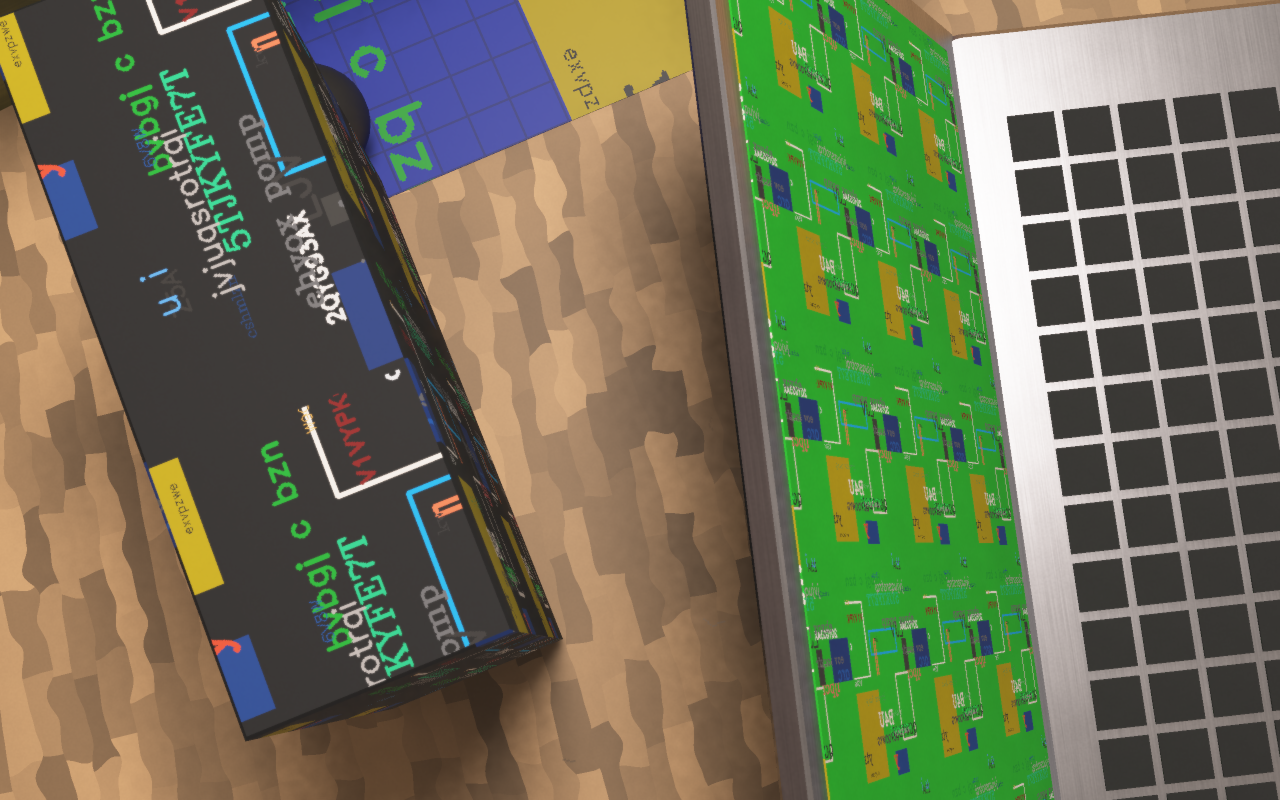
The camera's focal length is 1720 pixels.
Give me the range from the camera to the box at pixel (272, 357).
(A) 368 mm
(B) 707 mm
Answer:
(A) 368 mm
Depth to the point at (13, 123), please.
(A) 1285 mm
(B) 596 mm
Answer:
(B) 596 mm
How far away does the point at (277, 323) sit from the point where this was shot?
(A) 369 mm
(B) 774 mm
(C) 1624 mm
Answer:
(A) 369 mm
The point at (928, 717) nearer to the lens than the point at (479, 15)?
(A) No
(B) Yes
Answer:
(B) Yes
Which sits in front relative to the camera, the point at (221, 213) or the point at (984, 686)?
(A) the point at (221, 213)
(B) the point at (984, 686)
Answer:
(A) the point at (221, 213)
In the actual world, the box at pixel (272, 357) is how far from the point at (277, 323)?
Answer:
7 mm
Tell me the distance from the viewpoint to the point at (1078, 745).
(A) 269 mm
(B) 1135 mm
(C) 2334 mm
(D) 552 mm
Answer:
(D) 552 mm
